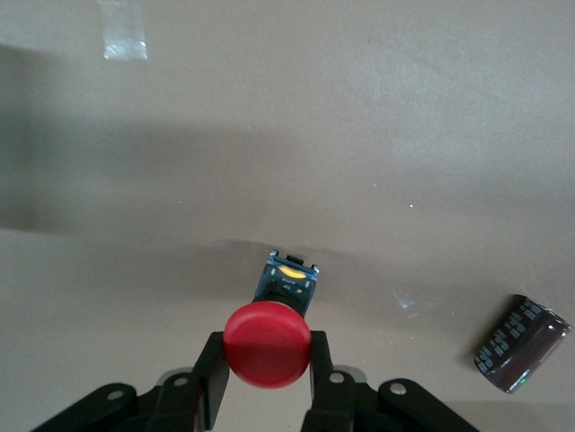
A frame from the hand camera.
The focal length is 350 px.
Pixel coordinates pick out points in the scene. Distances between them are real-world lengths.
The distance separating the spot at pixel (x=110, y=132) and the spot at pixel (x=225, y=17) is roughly 9.7 cm.
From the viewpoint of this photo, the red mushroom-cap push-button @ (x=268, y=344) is 14.8 cm away.
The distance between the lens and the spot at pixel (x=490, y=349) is 25.1 cm.
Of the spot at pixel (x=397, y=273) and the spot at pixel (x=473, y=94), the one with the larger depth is the spot at pixel (x=397, y=273).
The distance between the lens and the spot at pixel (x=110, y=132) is 21.1 cm.
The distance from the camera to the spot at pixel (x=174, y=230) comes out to 23.0 cm.
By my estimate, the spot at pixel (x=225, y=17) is 19.3 cm from the camera.
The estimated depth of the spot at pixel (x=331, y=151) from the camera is 21.6 cm.
